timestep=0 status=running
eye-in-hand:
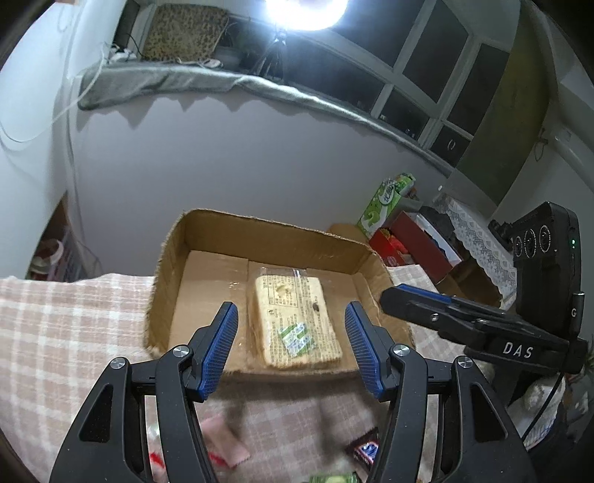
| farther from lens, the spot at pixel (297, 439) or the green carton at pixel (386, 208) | The green carton at pixel (386, 208) |
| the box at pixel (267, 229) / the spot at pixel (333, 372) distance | 17.7 cm |
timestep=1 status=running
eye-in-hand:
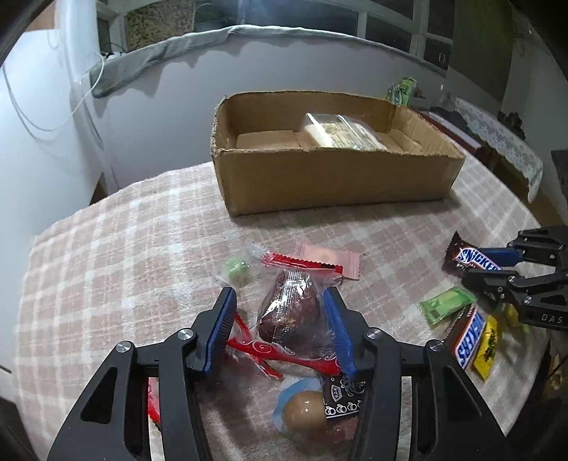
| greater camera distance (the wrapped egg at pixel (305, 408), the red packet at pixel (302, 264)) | The red packet |
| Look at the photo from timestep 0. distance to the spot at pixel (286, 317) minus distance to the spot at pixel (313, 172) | -49.2 cm |
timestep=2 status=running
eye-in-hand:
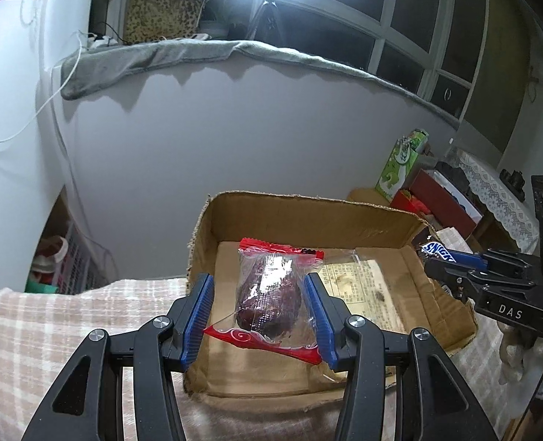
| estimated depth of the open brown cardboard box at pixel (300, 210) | 22.3 cm |
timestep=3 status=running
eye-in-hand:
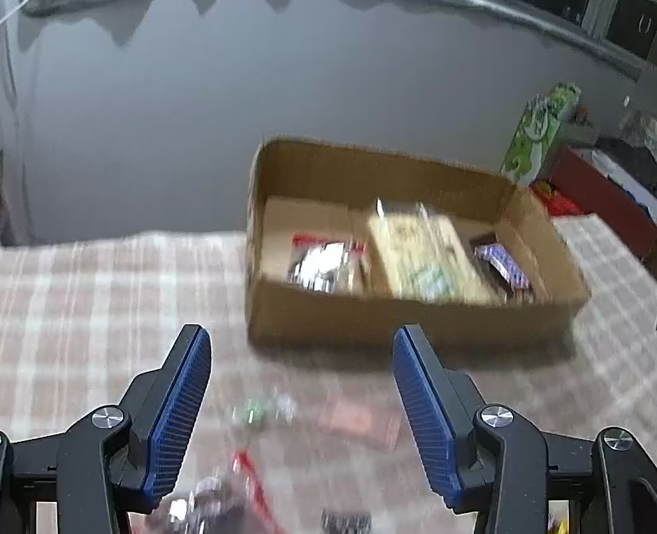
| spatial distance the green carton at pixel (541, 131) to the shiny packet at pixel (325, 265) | 84.1 cm |
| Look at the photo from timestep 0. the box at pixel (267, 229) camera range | 27.4 cm |
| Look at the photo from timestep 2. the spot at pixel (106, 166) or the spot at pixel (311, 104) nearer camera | The spot at pixel (106, 166) |
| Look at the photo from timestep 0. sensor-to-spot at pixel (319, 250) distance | 30.6 cm |
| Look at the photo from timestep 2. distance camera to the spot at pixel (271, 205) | 21.5 cm |
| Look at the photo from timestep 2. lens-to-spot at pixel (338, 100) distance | 55.9 cm |
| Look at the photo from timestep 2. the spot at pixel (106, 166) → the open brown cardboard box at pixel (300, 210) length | 51.7 cm |
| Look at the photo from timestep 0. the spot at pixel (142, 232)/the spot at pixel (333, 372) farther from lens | The spot at pixel (142, 232) |
